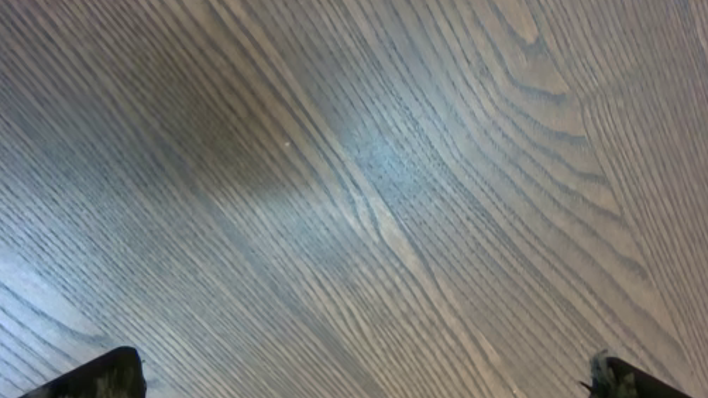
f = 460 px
(1) Distance of the point at (155, 83) from the lens, in centimetres? Number only.
Solution: 21.9
(2) Distance of the point at (121, 302) from the lens, in centimetres? Number only.
Solution: 24.3
(3) Distance of the point at (34, 377) from the lens, in centimetres? Number only.
Solution: 24.5
(4) Distance of the point at (669, 292) from the lens, in centimetres? Number only.
Solution: 31.6
(5) Distance of the point at (377, 144) from the lens, in centimetres? Number only.
Solution: 24.6
(6) Distance of the point at (619, 47) from the lens, in centimetres? Number only.
Solution: 25.8
(7) Distance of the point at (299, 350) from the lens, in centimetres? Number only.
Solution: 27.0
